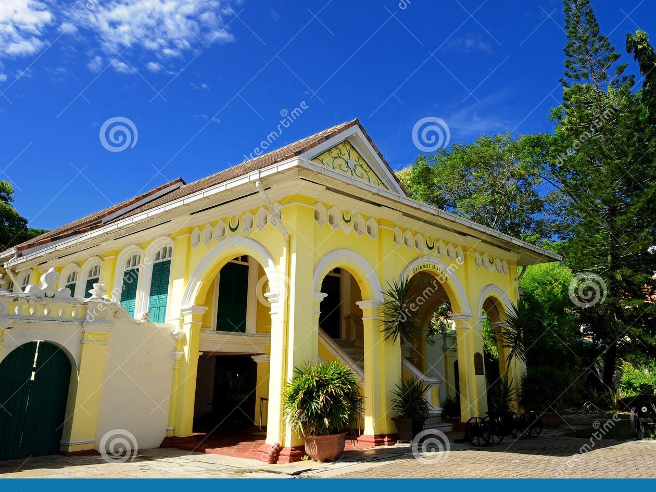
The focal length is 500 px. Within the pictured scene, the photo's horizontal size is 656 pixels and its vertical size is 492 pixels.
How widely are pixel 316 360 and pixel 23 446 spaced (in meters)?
4.69

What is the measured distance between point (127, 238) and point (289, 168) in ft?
20.0

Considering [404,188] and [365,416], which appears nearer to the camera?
[365,416]

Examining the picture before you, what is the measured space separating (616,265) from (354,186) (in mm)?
13389

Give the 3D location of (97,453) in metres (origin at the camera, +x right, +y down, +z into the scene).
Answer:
(-3.81, 3.42, 8.67)

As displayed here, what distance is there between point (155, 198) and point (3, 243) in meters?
11.7

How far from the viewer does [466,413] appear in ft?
38.3

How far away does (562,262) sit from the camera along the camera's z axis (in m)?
19.0

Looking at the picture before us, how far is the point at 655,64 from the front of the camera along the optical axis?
19.4 meters

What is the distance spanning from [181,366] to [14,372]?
113 inches

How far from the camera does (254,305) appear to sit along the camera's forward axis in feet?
40.0

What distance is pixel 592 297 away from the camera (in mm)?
17860

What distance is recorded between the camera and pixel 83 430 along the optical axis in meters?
8.69

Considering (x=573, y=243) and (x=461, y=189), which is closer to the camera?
(x=573, y=243)

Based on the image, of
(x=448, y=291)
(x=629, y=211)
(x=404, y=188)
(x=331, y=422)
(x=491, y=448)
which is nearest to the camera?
(x=331, y=422)

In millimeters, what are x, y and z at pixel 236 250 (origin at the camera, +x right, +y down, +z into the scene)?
(-1743, 73, 9740)

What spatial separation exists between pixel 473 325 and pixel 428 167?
56.2 feet

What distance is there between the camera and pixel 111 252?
13.1 meters

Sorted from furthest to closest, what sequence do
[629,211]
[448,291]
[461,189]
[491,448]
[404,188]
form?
[461,189], [629,211], [404,188], [448,291], [491,448]

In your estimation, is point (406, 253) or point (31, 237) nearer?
point (406, 253)

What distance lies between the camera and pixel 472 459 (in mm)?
7982

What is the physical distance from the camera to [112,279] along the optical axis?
12855 mm

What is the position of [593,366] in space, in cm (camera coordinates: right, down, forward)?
(1001, 455, 1864)
